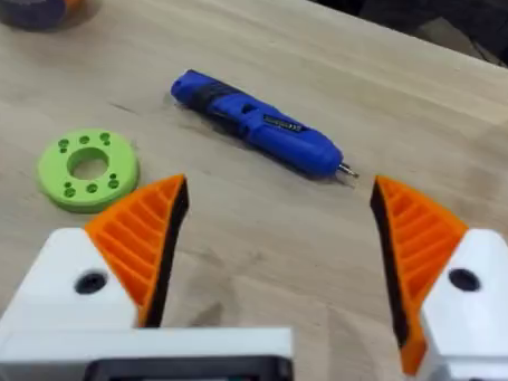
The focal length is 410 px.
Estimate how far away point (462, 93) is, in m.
0.61
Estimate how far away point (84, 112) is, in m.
0.45
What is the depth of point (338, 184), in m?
0.51
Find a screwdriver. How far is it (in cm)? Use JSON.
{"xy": [249, 118], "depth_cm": 44.1}
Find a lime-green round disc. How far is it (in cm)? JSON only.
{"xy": [80, 196], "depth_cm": 39.5}
